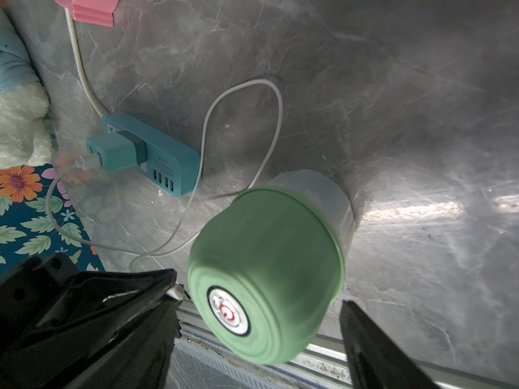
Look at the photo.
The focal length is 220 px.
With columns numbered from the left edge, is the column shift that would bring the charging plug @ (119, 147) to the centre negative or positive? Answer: Positive.
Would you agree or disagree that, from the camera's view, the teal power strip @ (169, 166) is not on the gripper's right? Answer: Agree.
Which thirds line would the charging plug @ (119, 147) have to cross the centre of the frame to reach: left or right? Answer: Right.
